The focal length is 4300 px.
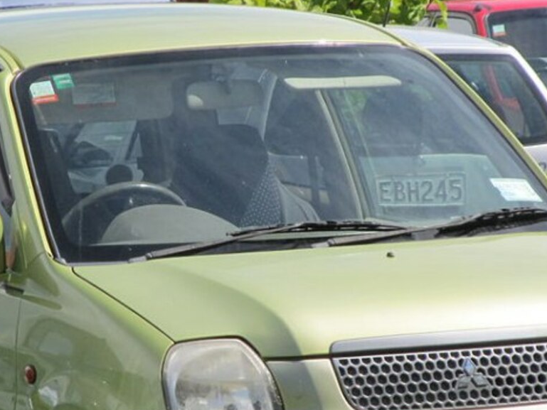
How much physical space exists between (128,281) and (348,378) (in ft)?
2.82

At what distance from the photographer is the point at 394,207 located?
1226 centimetres

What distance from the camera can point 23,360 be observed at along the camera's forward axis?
11.1 metres

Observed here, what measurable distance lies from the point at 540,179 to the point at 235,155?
103cm

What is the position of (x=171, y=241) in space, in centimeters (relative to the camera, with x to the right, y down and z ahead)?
(-27, 10, 1153)

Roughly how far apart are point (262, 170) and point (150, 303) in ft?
4.93

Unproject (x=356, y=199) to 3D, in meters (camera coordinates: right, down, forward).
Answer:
(0.23, -0.02, 12.25)

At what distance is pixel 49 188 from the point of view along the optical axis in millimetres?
11706

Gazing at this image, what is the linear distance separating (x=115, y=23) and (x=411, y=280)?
2.39 m

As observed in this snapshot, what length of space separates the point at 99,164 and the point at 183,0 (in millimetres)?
40158

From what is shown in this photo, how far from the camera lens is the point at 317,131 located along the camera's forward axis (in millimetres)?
12592

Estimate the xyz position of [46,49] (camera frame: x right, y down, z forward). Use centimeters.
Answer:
(-66, -45, 1252)

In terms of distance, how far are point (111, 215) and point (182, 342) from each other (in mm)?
1388

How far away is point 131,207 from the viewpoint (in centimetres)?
1173

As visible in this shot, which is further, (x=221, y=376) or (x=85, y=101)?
(x=85, y=101)

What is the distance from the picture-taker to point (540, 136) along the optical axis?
22917mm

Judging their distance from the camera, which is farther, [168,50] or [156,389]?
[168,50]

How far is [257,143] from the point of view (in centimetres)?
1227

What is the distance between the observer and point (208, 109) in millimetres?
12378

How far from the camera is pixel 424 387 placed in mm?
10415

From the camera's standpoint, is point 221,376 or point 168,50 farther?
point 168,50
